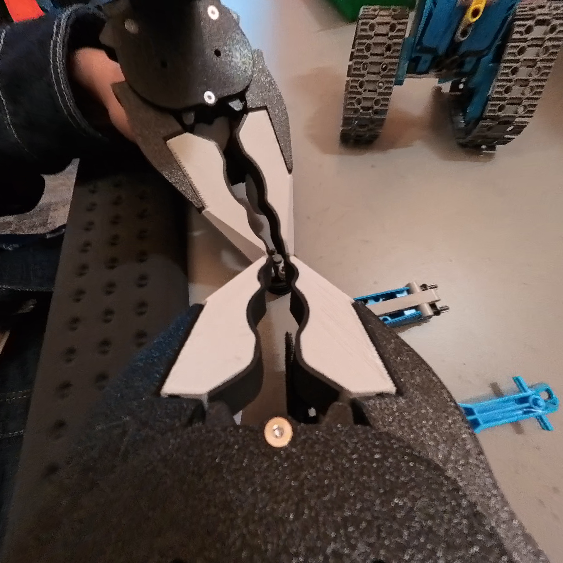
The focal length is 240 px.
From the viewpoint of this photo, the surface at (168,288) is 17.4 centimetres away.
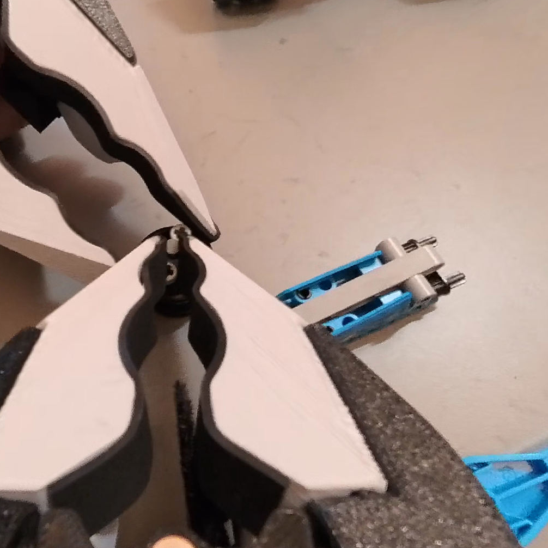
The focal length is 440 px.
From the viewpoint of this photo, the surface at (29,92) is 14.6 centimetres away.
